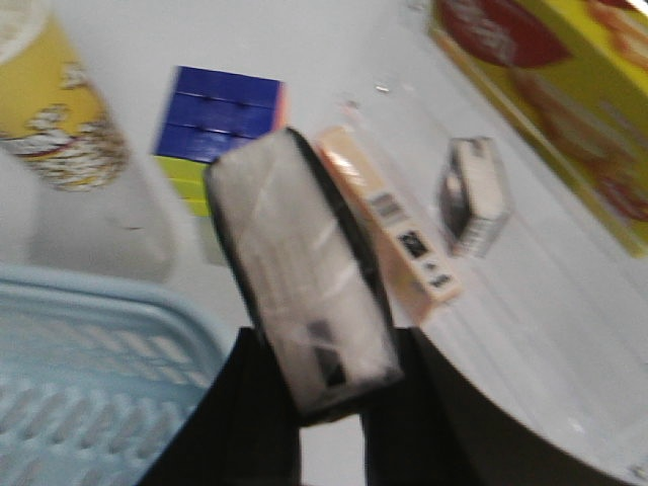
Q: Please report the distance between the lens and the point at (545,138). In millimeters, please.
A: 304 millimeters.
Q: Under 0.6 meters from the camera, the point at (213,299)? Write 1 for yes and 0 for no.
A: 1
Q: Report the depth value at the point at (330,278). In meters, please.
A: Its depth is about 0.091 meters.
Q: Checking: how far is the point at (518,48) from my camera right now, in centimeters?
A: That's 28.5 centimeters.
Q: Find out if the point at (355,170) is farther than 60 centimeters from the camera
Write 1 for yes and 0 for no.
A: 0
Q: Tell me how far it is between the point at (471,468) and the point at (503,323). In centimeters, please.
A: The distance is about 38.2 centimeters.
